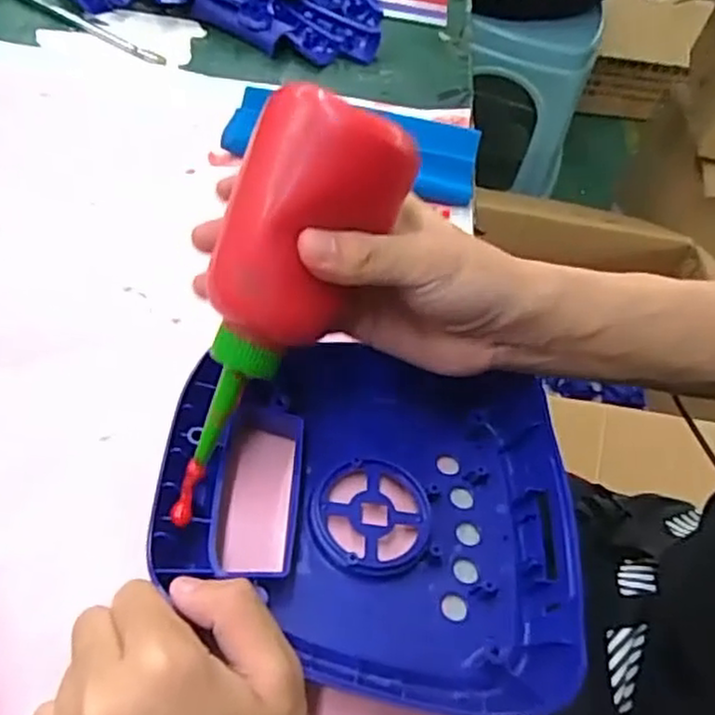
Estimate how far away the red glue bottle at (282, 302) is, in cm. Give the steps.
Edge pixels: (374, 113), (171, 520)
True span ≈ 18.5 cm
Span in pixels = √((374 − 171)² + (520 − 113)²) = 455 px
Focal length ≈ 710 px
Distance = focal length × true span / span in pixels = 710 × 18.5 / 455 = 28.9 cm
